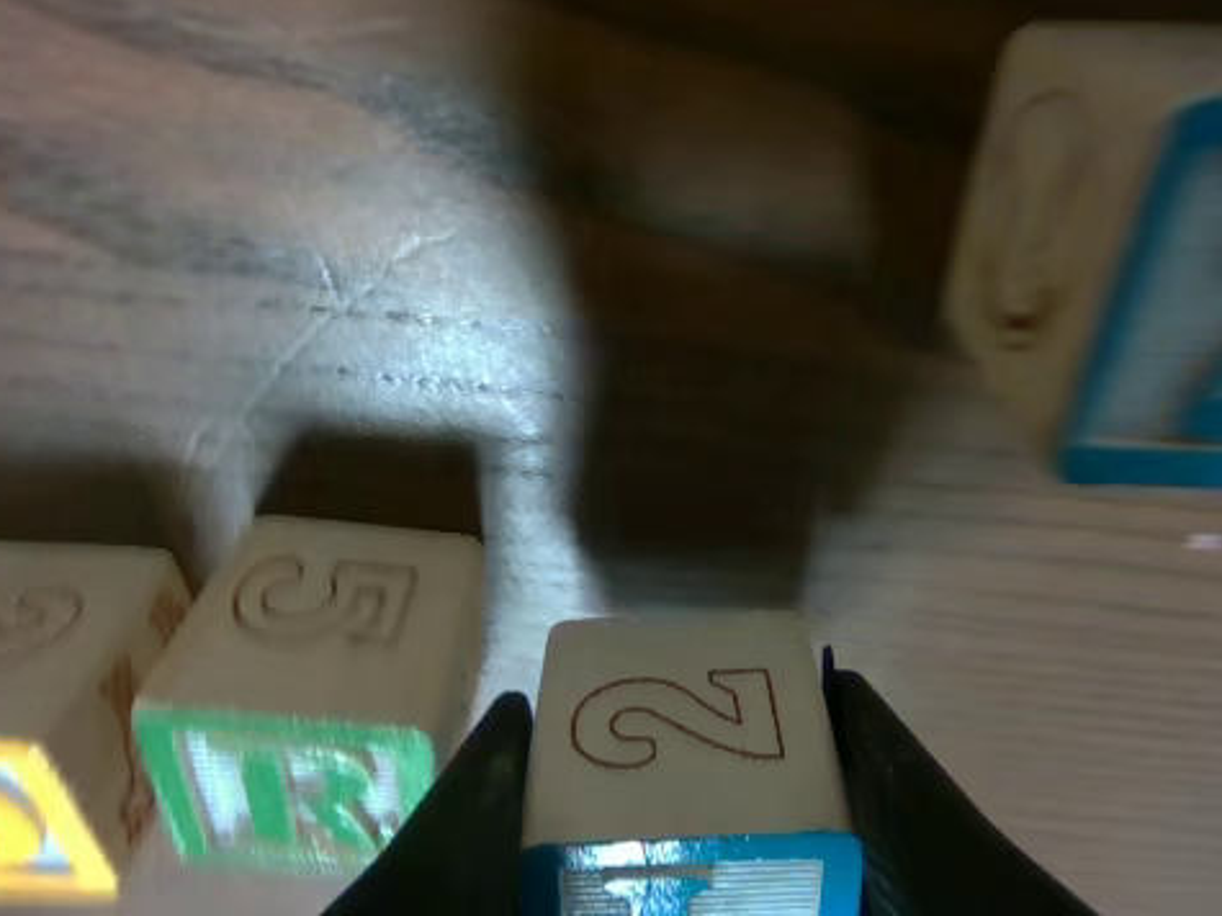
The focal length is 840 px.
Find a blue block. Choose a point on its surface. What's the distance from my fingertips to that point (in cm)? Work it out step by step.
Where the fingertips would meet: at (656, 755), depth ≈ 9.5 cm
Blue block: at (778, 876), depth ≈ 7.3 cm
Forward = object depth - fingertip depth = 7.3 - 9.5 = -2.2 cm
Right of the fingertips ≈ 1.1 cm
Down from the fingertips ≈ 0.3 cm
Straight-line distance = sqrt(forward^2 + right^2 + down^2) = sqrt((-2.2)^2 + 1.1^2 + 0.3^2) = 2.5 cm
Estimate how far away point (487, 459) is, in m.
0.101
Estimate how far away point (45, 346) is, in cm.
9.2
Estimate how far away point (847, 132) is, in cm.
8.0
